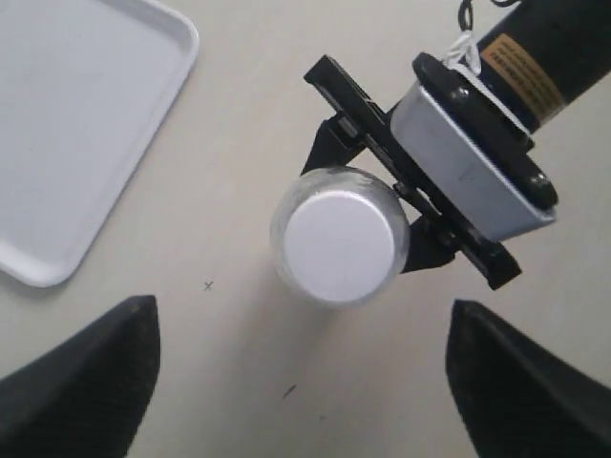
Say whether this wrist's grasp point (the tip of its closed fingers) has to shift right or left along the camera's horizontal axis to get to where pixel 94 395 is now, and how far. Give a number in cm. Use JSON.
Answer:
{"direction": "left", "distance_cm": 4.0}

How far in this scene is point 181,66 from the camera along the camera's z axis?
406 mm

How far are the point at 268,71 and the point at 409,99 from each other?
24.0 cm

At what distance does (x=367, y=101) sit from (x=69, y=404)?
0.211 m

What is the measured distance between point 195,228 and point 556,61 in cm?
27.9

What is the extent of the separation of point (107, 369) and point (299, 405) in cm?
30.1

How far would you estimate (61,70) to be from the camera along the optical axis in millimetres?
420

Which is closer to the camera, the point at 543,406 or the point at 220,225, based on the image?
the point at 543,406

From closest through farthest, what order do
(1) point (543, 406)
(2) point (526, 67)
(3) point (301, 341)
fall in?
1. (1) point (543, 406)
2. (2) point (526, 67)
3. (3) point (301, 341)

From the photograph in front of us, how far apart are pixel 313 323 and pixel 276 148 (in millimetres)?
147

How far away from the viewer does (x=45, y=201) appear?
1.329ft

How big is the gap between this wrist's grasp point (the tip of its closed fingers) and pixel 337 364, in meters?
0.265

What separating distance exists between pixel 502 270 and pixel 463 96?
0.110 m

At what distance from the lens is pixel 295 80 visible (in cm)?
40.1

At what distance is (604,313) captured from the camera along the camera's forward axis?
14.64 inches

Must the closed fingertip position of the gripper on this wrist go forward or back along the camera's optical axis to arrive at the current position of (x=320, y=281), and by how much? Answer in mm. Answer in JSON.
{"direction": "forward", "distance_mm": 36}

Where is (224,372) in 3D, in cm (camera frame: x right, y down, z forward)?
(-6.2, 13.0, 37.2)

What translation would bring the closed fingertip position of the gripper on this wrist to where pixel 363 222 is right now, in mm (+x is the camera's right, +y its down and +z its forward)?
(18, -27, 36)

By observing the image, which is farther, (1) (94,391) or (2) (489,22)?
(2) (489,22)

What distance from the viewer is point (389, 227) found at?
155mm

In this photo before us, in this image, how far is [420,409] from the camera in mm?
361

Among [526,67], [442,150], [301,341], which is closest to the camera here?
[442,150]

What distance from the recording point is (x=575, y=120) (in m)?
0.393

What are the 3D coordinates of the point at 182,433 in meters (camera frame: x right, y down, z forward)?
(-0.095, 0.178, 0.375)

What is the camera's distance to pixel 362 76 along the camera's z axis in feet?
1.311

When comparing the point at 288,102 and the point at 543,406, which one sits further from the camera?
the point at 288,102

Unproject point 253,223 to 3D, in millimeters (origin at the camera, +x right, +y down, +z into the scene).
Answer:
(-41, 13, 385)
